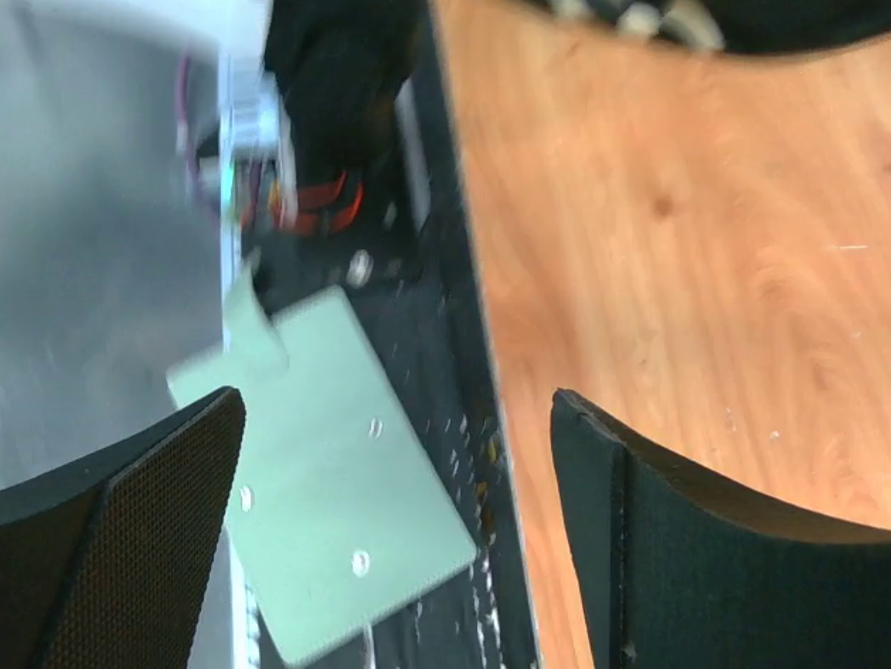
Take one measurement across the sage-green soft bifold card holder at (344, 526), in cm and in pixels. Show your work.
Physical size ≈ 18.5 cm
Edges: (225, 306), (386, 616)
Apparent size = sqrt((386 - 225)^2 + (616 - 306)^2) = 349 px
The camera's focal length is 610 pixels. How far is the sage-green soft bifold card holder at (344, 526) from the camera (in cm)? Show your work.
Distance from the camera = focal length * physical size / apparent size = 610 * 18.5 / 349 = 32.3 cm
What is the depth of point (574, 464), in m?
0.13
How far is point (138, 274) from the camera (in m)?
0.36
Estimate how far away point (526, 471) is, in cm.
31.2
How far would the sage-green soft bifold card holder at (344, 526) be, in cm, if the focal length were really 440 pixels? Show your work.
Distance from the camera = focal length * physical size / apparent size = 440 * 18.5 / 349 = 23.3 cm
